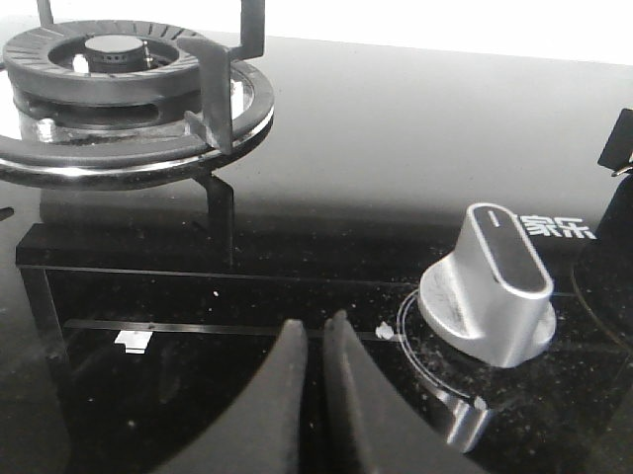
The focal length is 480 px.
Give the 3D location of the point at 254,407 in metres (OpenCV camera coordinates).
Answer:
(-0.008, 0.026, 0.066)

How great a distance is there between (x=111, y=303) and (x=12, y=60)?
169 millimetres

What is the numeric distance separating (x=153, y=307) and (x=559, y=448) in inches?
5.16

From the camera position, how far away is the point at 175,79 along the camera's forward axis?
26.4 centimetres

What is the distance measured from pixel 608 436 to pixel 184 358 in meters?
0.126

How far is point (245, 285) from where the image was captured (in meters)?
0.179

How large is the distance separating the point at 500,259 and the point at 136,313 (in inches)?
4.62

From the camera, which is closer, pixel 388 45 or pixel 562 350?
pixel 562 350

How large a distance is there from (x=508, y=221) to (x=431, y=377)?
55 mm

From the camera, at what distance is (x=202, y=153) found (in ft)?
0.807

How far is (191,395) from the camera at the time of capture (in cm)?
13.9

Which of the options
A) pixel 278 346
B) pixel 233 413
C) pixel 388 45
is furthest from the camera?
pixel 388 45

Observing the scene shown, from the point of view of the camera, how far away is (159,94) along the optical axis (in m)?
0.260

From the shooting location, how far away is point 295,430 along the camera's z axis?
0.066m

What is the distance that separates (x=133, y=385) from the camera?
5.53 inches

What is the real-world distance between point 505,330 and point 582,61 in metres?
0.432

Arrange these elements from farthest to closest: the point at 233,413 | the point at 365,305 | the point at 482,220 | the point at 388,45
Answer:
the point at 388,45, the point at 365,305, the point at 482,220, the point at 233,413

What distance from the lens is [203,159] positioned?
0.806 feet

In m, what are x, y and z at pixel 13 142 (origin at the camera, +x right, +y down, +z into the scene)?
(-0.144, -0.034, 0.232)

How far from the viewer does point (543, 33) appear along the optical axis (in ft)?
1.829

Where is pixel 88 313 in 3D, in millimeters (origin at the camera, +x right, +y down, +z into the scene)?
(-76, 33, 162)

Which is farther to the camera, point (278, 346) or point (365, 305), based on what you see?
point (365, 305)
